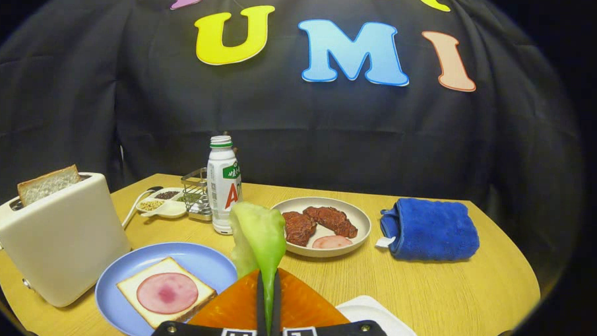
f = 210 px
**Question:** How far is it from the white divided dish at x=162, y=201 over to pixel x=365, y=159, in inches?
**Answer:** approx. 24.0 in

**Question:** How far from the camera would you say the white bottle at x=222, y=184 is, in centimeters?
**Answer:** approx. 35.8 cm

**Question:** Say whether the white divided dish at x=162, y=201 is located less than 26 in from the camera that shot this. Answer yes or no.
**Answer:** yes

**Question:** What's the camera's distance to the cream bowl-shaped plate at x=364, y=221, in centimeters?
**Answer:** approx. 40.4 cm

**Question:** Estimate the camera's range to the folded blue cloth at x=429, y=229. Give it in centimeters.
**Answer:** approx. 30.1 cm

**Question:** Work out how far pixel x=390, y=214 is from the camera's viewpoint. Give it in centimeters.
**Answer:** approx. 41.7 cm

